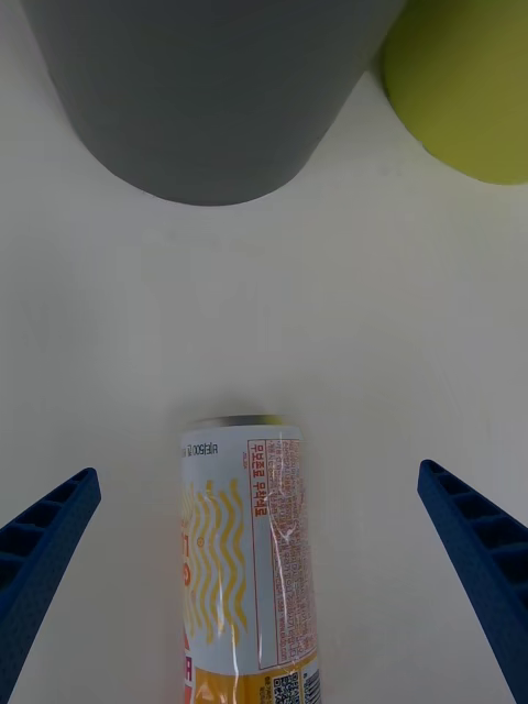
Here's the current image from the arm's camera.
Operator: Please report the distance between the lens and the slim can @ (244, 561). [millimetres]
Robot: 153 millimetres
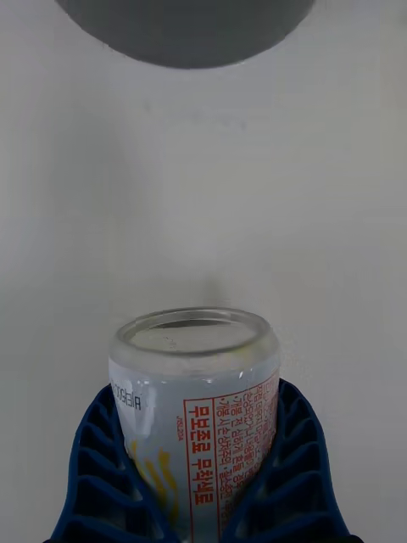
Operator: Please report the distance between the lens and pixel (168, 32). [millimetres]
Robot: 142 millimetres
